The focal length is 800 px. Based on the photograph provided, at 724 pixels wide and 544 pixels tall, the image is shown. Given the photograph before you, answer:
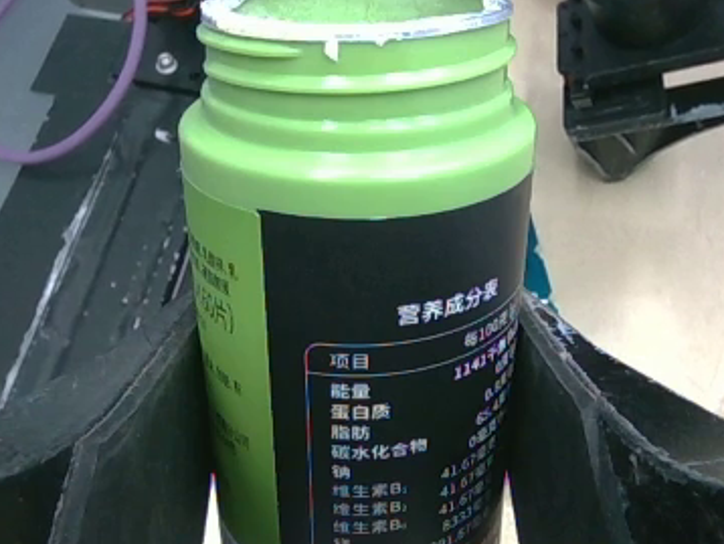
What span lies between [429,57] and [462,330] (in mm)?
36

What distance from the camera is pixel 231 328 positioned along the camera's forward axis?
106 millimetres

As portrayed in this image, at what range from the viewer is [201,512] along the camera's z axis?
0.414 feet

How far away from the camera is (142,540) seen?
0.311 ft

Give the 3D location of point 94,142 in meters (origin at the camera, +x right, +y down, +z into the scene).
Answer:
(-0.162, -0.078, 0.476)

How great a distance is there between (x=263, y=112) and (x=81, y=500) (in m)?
0.045

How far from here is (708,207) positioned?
461 millimetres

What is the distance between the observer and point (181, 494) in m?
0.112

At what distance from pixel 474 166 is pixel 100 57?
0.465 meters

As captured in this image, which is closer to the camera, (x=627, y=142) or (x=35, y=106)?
(x=627, y=142)

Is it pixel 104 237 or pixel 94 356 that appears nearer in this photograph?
pixel 94 356

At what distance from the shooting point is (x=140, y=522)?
93 mm

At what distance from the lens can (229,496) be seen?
123 mm

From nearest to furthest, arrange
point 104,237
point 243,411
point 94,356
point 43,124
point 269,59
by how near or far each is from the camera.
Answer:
point 269,59, point 243,411, point 94,356, point 104,237, point 43,124

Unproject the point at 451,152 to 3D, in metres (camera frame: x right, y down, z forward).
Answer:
(0.011, -0.014, 0.093)

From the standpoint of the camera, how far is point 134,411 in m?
0.090

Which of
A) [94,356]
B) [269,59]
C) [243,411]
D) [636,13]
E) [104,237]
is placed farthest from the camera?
[104,237]

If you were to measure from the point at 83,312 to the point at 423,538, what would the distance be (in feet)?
1.160

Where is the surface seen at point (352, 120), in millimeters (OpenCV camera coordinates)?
(-1, -17, 90)

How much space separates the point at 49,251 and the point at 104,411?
15.23 inches

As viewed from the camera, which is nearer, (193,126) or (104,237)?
(193,126)

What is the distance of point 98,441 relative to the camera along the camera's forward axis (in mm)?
79

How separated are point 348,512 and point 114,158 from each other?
402 millimetres
